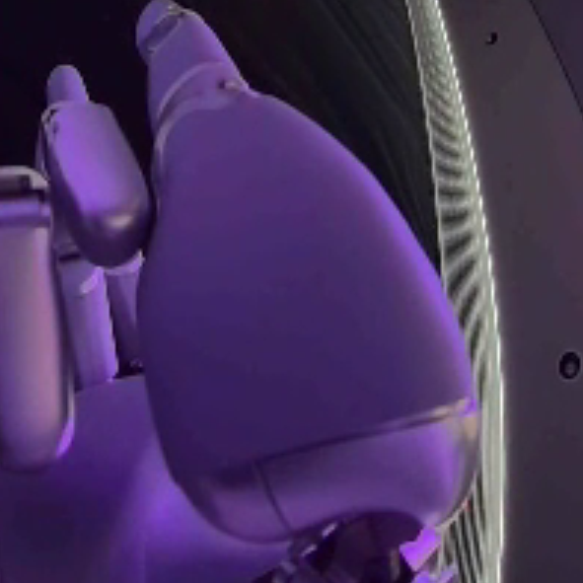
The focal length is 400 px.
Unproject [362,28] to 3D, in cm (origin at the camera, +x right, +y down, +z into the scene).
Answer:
(40.2, -101.6, 181.8)

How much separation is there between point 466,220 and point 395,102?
1.994 feet

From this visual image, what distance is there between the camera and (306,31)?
4.438 ft

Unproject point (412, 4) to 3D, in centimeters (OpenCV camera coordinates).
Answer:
(101.6, -164.3, 267.3)

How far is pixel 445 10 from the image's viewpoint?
2.434 metres

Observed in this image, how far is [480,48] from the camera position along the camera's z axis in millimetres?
2190

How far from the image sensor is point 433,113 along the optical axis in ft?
7.546

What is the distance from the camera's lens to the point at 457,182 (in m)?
2.095

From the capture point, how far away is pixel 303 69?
4.232 ft

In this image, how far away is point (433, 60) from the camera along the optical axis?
2.416 meters

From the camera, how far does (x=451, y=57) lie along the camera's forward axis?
232.3cm

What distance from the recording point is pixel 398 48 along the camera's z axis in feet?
7.232

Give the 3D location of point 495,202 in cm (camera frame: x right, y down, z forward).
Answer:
(105.5, -29.4, 195.0)
